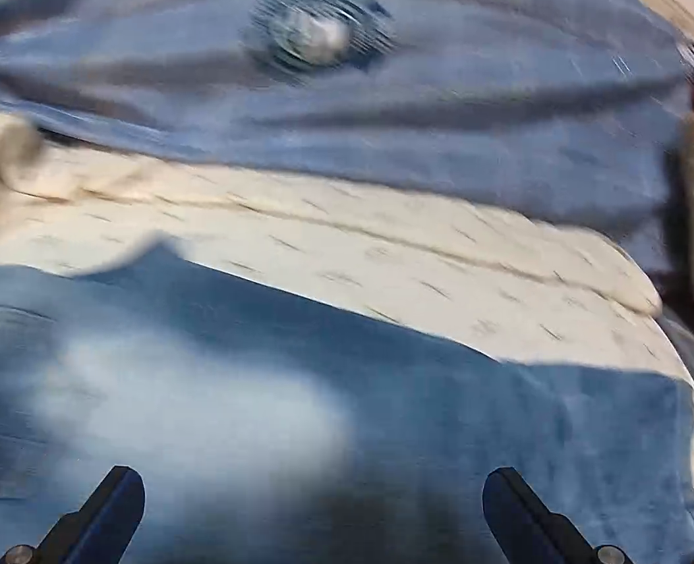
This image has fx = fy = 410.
[request] how far away is the cream leaf-print sheet at (377, 258) from the camera in this shot
[A] 132cm
[B] 83cm
[C] 52cm
[D] 33cm
[reply] [D]
[request] how far away is the blue striped cloth at (312, 100) from the camera in this shot
[A] 83cm
[B] 41cm
[C] 170cm
[reply] [B]
[request] how far away is the point at (388, 558) from the camera in this shot
[A] 2cm
[B] 7cm
[C] 4cm
[D] 15cm
[reply] [D]
[request] how far away is the point at (602, 333) from the camera in this shot
[A] 30cm
[B] 15cm
[reply] [A]
[request] how far away is the point at (155, 91) from the camera in this shot
[A] 38cm
[B] 19cm
[reply] [A]
[request] how far away is the point at (600, 398) from the camera in this shot
[A] 83cm
[B] 37cm
[C] 55cm
[D] 24cm
[reply] [D]
[request] Estimate how far from the lens the point at (28, 515) is.
[A] 6cm
[B] 3cm
[C] 12cm
[D] 2cm
[reply] [C]
